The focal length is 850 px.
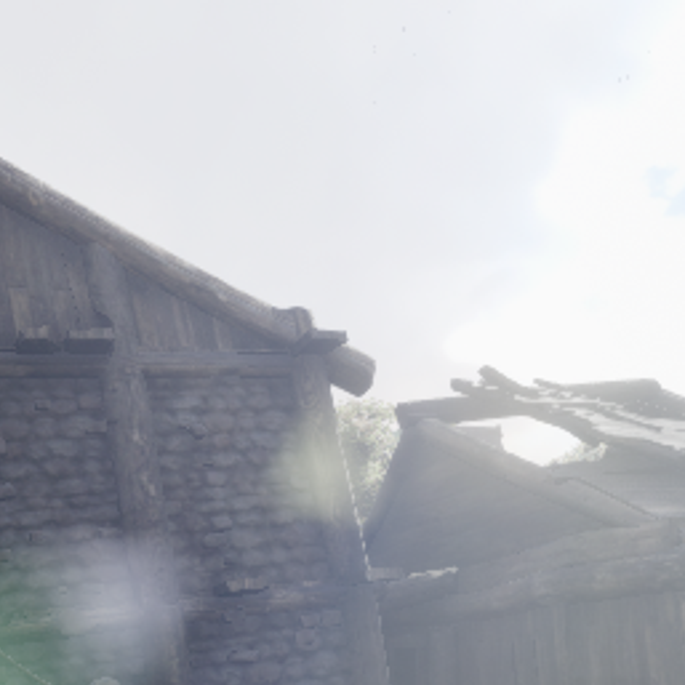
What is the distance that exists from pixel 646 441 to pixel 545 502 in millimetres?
1469

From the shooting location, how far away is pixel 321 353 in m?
10.9

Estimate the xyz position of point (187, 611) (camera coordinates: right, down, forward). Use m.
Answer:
(-1.68, 2.93, 8.80)

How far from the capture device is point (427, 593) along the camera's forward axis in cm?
1333

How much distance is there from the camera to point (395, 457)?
48.5 feet

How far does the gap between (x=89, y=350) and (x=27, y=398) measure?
2.84 ft

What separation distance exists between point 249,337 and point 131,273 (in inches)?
63.2

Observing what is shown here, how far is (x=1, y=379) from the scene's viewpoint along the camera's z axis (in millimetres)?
9019

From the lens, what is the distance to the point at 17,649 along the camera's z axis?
7.91 m

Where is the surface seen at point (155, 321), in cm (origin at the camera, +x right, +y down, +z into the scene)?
(-224, -21, 1020)

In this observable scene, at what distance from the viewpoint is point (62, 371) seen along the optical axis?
30.5 feet

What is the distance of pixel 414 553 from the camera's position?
1462 cm

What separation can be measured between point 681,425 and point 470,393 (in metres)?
3.06

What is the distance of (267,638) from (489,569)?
4.65 metres

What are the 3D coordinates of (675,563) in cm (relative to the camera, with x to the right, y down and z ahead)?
(366, 251, 970)

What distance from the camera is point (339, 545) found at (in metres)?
9.92

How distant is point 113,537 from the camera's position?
8816mm

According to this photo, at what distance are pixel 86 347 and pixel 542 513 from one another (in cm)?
655
